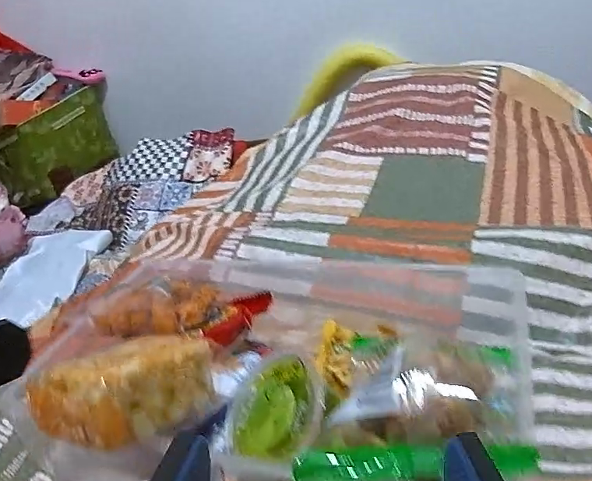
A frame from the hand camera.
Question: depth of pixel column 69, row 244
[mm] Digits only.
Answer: 903

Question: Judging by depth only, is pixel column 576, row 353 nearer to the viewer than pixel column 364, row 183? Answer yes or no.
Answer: yes

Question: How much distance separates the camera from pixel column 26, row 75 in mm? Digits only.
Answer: 1655

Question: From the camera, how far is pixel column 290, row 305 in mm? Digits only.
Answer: 385

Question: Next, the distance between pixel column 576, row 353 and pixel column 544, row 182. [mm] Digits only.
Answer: 202

